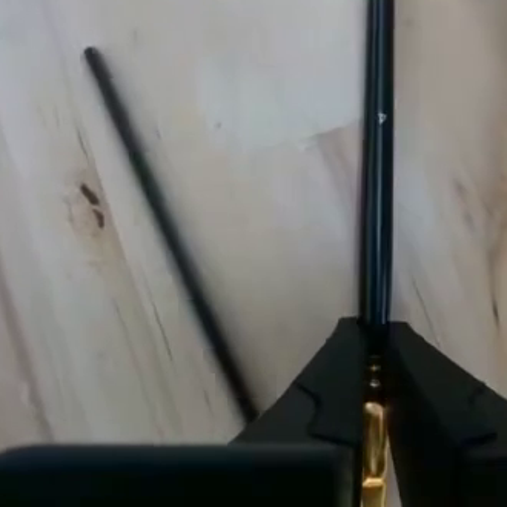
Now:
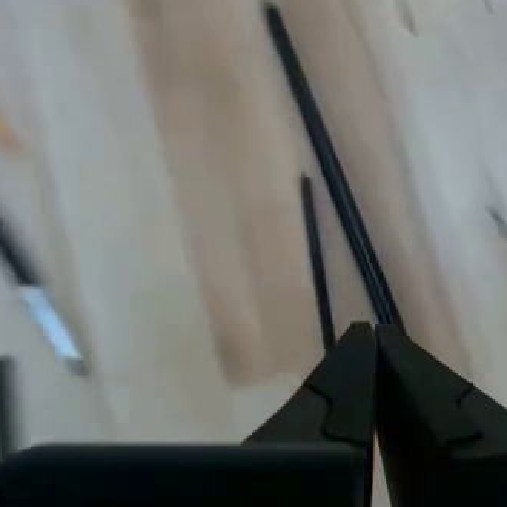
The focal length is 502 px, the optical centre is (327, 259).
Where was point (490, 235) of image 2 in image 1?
[108, 130]
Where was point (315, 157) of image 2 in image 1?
out of view
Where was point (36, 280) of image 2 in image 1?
out of view
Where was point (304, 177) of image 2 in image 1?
out of view
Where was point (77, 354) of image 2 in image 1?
out of view
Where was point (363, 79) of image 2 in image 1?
out of view
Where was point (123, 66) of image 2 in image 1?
out of view
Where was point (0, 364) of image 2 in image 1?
out of view
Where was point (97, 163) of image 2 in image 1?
out of view
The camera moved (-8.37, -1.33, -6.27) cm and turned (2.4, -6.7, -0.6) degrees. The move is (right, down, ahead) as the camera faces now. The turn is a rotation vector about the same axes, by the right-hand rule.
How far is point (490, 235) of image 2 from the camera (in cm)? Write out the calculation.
Match in image 1: (108, 130)
Lens distortion: small
With the camera's turn undone = (108, 130) rotated by (-2.4, 6.7, 0.6) degrees = (178, 155)
Disparity in x = 178 - 490 = -312 px
Pixels from centre = 178 - 327 = -149 px
Depth = (focal length · move right - pixels from centre · move ahead) / disparity = (502 · (-8.37) - (-149) · (-6.27)) / (-312) = (-4201.74 - 934.23) / (-312) = -5135.97 / (-312) = 16.5 cm
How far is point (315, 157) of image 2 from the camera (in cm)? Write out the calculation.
Match in image 1: out of view, so can't triangulate
Estimated depth ≈ 17.1 cm
